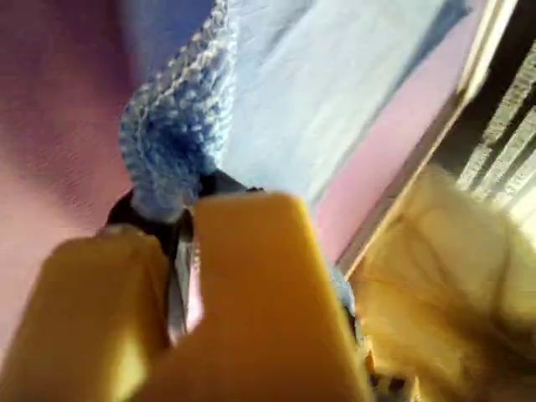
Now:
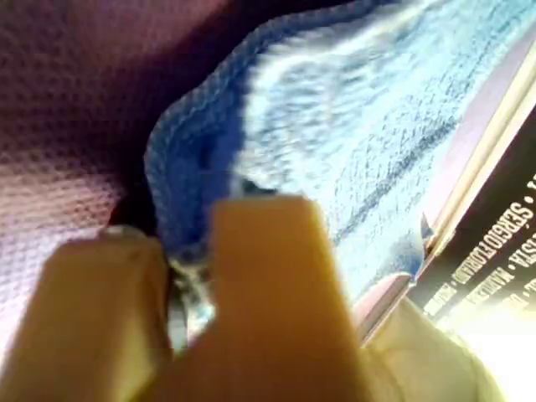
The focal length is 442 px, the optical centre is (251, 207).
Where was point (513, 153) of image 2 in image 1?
out of view
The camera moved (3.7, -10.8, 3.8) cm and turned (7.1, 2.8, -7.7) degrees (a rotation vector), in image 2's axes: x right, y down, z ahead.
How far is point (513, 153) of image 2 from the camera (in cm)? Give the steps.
Match in image 1: out of view, so can't triangulate
Depth ≈ 48.6 cm
